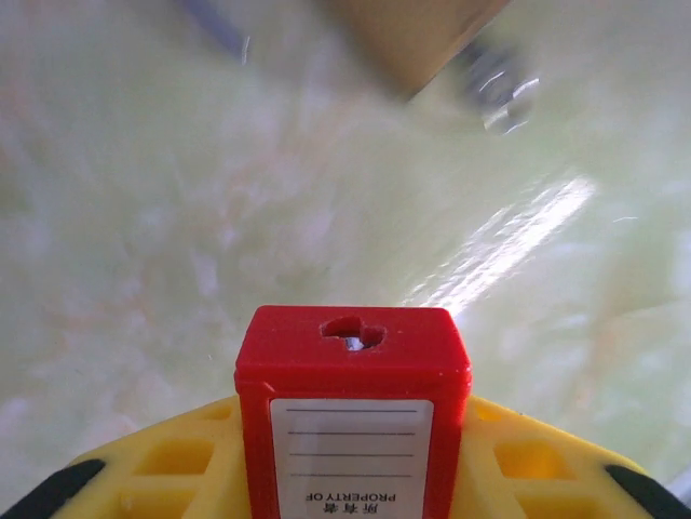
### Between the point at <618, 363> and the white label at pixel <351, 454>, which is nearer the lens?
The white label at pixel <351, 454>

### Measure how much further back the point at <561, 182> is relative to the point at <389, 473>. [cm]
Around 6.8 centimetres

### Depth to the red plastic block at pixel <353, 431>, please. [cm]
Around 6.9 centimetres

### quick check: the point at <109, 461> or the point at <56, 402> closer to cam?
The point at <109, 461>

